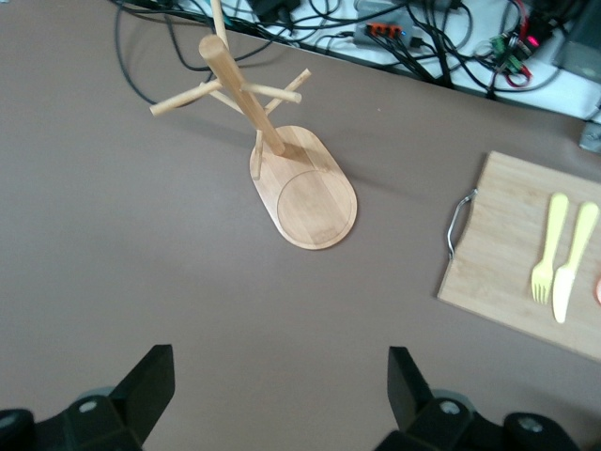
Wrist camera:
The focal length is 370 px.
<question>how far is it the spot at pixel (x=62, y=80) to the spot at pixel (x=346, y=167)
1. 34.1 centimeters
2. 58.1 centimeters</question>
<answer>2. 58.1 centimeters</answer>
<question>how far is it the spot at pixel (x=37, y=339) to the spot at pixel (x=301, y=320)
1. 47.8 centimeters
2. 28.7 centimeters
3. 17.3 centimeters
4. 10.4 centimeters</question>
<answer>1. 47.8 centimeters</answer>
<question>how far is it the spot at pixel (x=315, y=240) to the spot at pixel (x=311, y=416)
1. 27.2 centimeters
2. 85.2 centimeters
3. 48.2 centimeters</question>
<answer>1. 27.2 centimeters</answer>
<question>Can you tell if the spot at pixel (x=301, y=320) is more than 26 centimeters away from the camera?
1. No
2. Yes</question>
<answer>2. Yes</answer>
